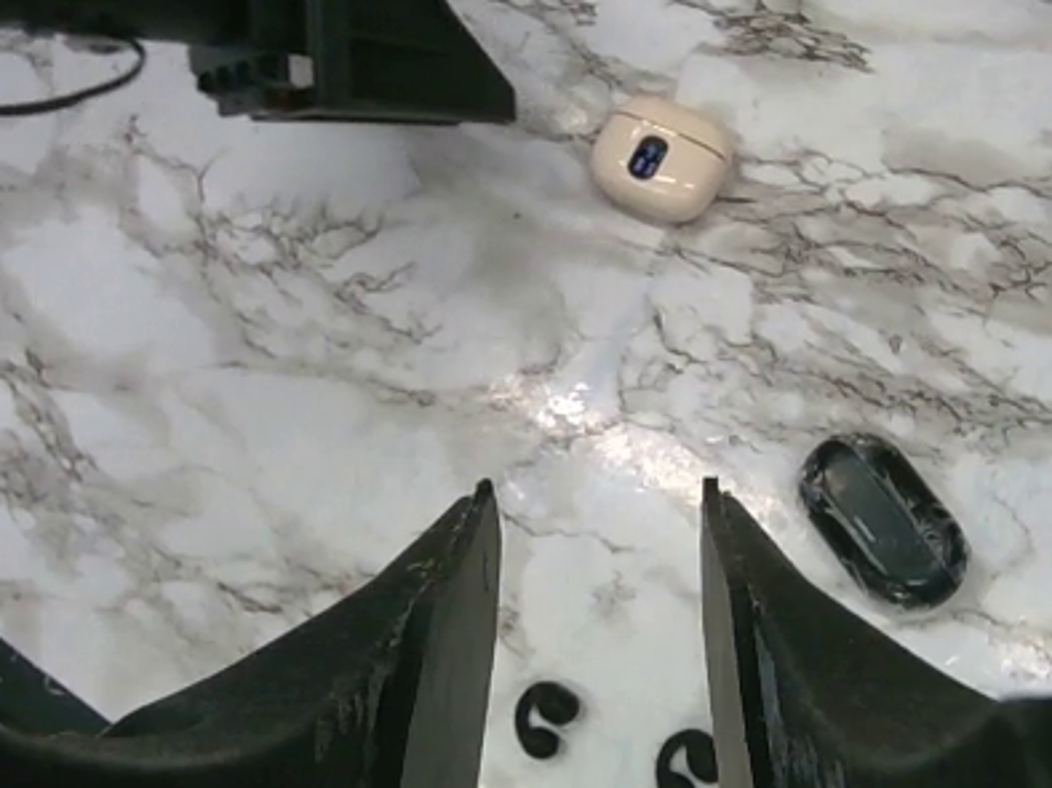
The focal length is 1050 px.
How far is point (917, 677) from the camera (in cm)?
8.4
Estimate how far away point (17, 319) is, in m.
0.47
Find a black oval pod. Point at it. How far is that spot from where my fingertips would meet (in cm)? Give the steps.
Where the fingertips would meet: pixel (596, 523), depth ≈ 14.9 cm
Black oval pod: pixel (885, 524), depth ≈ 35.2 cm
Ahead = object depth − fingertip depth = 35.2 − 14.9 = 20.3 cm
Right of the fingertips ≈ 8.8 cm
Down from the fingertips ≈ 2.7 cm
Total distance = √(ahead² + right² + down²) = √(20.3² + 8.8² + 2.7²) = 22.3 cm
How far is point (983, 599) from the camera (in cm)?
36.3
